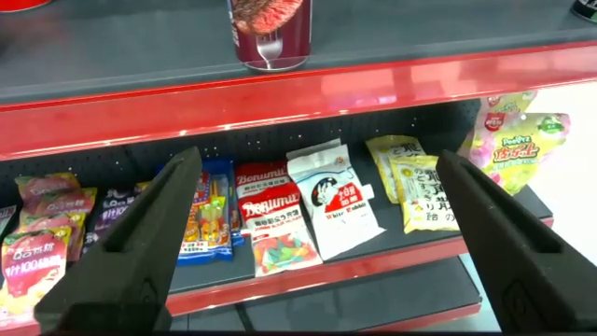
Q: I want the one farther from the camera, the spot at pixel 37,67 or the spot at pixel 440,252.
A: the spot at pixel 440,252
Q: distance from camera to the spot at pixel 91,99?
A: 8.8in
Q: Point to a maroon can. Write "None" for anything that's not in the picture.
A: 270,34
